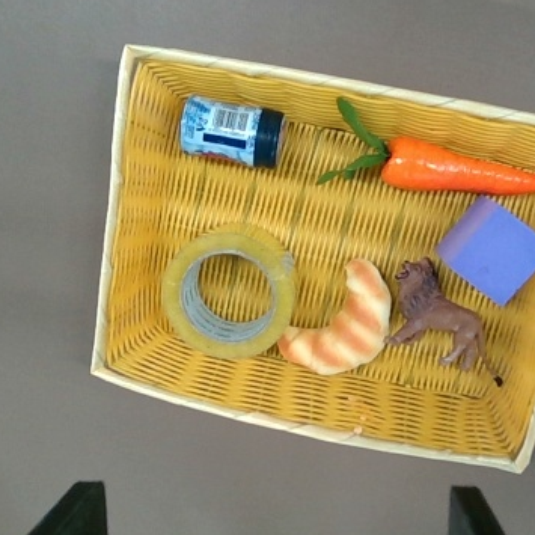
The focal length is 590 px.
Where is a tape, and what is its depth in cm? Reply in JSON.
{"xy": [199, 326], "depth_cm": 50.5}
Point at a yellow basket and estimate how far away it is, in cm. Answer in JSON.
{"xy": [403, 404], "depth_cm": 53.0}
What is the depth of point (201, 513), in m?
0.602
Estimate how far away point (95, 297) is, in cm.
54.9
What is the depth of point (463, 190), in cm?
48.3
